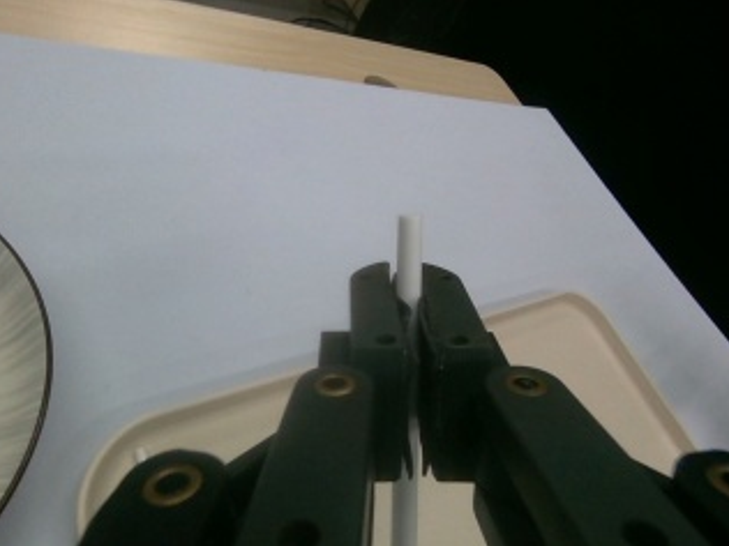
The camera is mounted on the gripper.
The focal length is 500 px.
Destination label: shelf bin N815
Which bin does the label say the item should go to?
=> The label says it should go to bin N815.
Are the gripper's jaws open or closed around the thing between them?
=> Closed
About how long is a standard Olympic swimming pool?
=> About 50 metres
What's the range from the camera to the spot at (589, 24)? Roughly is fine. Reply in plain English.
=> Around 1058 millimetres.
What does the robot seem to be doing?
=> Holding a thin white stick over a tray
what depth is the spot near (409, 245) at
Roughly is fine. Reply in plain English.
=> I'd say 98 millimetres.
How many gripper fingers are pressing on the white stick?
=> Two fingers
